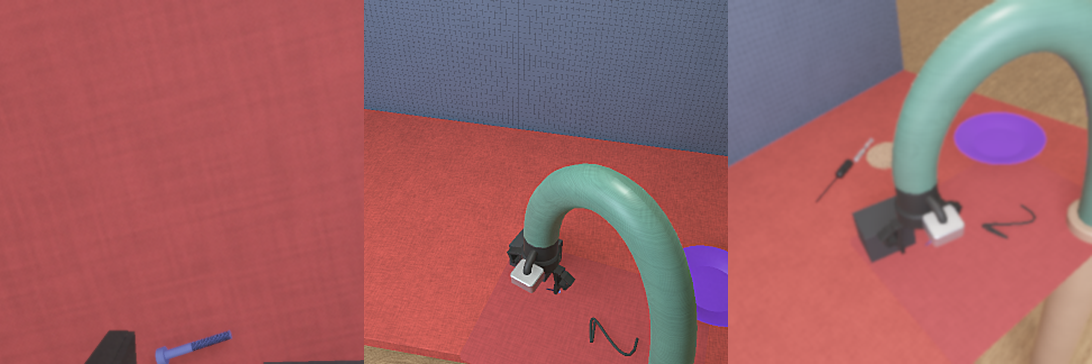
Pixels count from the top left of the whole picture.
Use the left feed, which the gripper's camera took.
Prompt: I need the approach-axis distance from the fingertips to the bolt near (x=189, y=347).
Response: ~25 mm

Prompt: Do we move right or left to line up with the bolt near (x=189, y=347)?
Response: left

